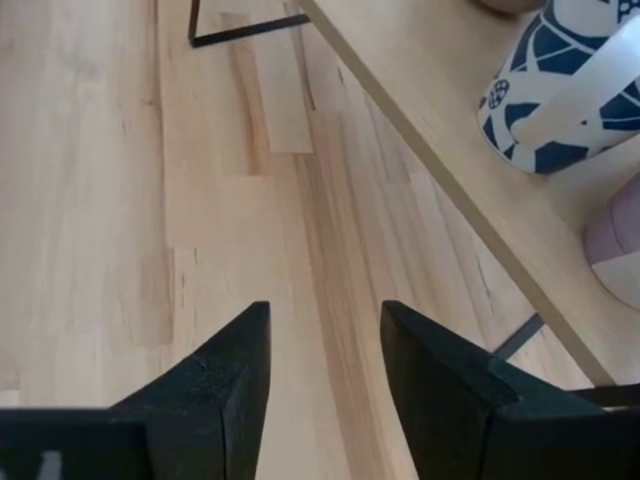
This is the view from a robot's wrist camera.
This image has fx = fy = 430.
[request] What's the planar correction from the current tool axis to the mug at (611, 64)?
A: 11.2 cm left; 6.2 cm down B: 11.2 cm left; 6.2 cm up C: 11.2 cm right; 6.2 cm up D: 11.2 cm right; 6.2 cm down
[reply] C
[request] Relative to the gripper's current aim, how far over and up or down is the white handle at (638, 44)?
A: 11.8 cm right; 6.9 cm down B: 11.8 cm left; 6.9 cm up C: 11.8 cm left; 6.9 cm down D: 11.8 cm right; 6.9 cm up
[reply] D
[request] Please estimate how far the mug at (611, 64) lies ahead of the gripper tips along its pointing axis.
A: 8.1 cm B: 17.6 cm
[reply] A
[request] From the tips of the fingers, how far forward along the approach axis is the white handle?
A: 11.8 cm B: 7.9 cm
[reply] B
